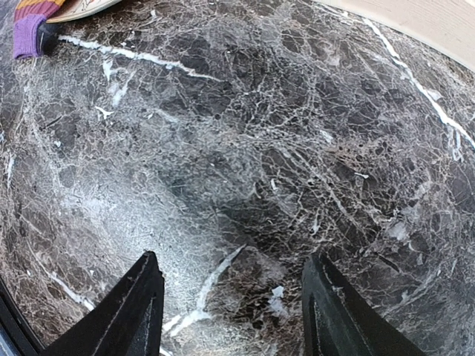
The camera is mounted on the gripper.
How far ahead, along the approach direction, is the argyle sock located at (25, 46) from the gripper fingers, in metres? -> 0.139
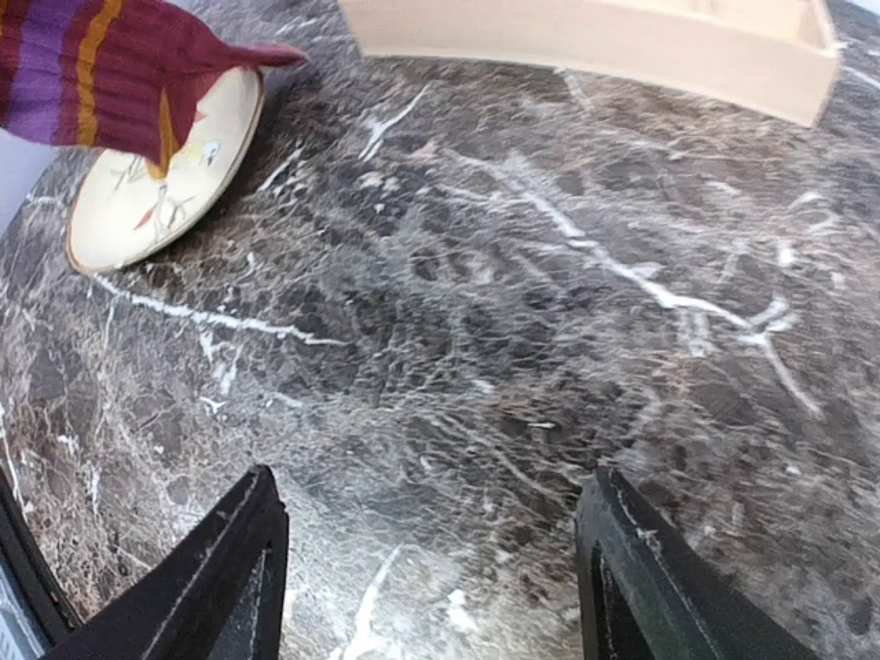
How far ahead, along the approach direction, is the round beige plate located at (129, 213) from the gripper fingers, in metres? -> 0.248
